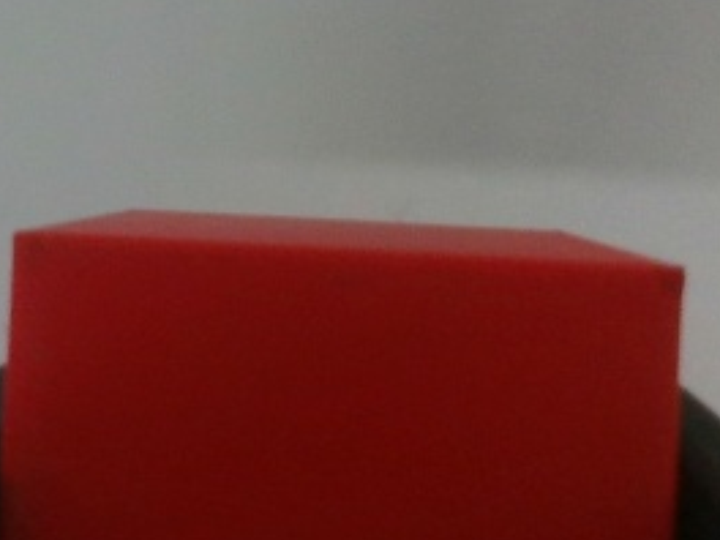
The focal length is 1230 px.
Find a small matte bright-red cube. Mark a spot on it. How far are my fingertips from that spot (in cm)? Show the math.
Where the fingertips would meet: pixel (322, 459), depth ≈ 11.9 cm
Small matte bright-red cube: pixel (342, 432), depth ≈ 9.5 cm
Forward = object depth - fingertip depth = 9.5 - 11.9 = -2.4 cm
Right of the fingertips ≈ 0.0 cm
Down from the fingertips ≈ -0.8 cm
Straight-line distance = √(forward² + right² + down²) = √((-2.4)² + 0.0² + (-0.8)²) = 2.5 cm
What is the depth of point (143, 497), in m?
0.095
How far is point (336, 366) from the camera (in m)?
0.095
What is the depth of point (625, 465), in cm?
9.5
